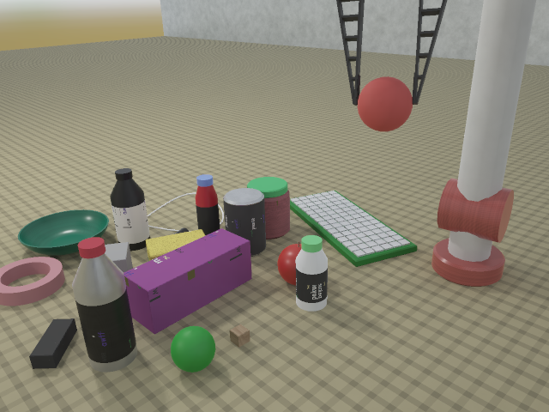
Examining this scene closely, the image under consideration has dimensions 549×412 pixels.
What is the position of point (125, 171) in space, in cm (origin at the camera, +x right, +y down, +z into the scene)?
(-27.2, -6.3, 88.4)

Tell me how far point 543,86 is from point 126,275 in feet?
7.460

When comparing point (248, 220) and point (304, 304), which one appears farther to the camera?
point (248, 220)

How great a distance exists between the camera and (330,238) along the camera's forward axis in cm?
91.6

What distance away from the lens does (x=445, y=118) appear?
1784 mm

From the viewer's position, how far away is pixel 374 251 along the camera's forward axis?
2.817 feet

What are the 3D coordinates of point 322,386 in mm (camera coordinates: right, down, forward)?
(59, 221, 592)

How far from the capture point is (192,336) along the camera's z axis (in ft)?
1.966

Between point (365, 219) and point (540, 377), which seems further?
point (365, 219)

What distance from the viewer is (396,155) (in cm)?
139.8

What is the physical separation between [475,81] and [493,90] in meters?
0.030

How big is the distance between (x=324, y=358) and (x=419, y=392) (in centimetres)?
12.5

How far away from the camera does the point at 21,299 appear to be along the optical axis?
76.2cm

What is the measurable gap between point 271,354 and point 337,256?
0.284 metres

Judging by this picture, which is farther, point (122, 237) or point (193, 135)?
point (193, 135)

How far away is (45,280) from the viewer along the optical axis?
0.786 meters

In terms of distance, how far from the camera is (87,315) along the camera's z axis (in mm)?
590
